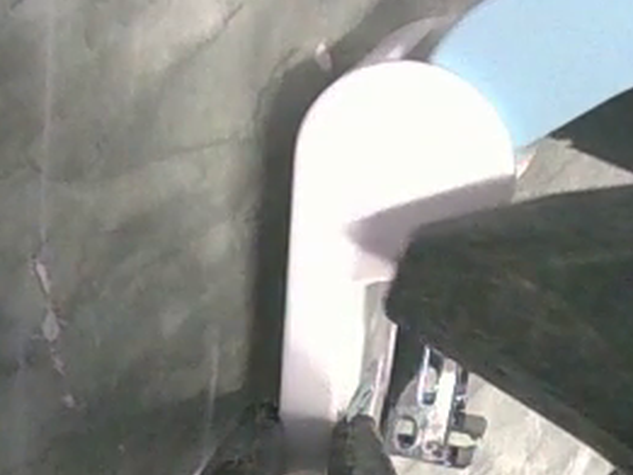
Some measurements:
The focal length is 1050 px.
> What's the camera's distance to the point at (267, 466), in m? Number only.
0.119
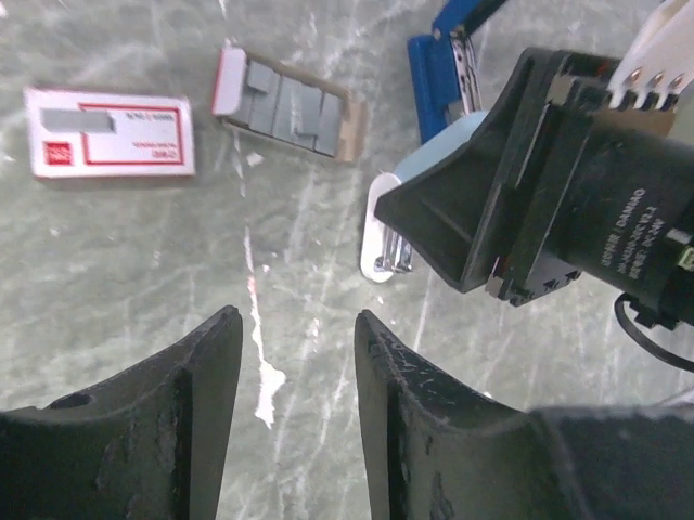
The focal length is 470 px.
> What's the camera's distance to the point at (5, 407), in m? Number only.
0.204
